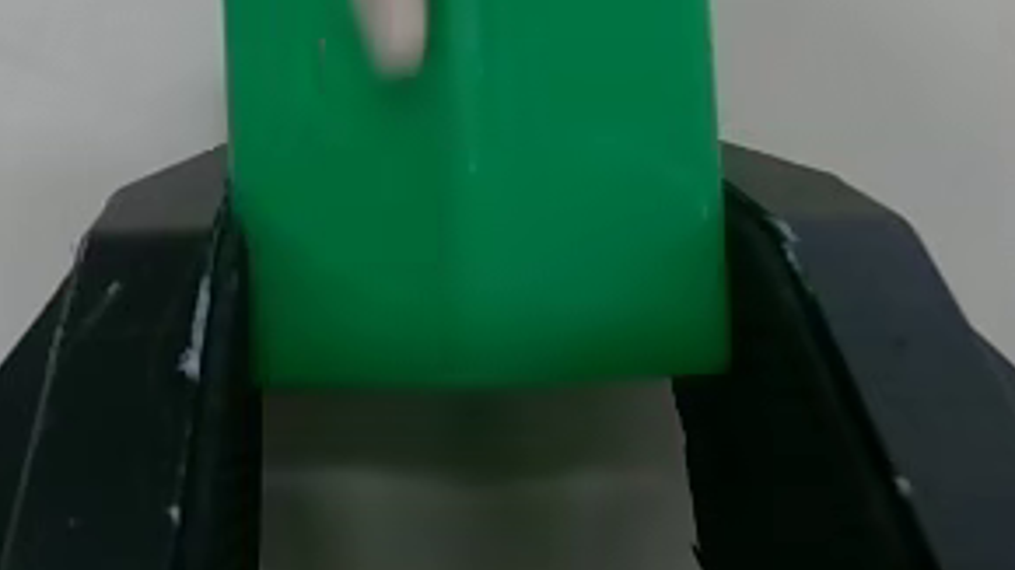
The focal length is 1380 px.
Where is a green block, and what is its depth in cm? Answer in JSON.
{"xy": [491, 218], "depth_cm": 7.1}
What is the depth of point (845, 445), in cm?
6.5
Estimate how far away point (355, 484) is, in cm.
9.5
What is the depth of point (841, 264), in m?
0.074
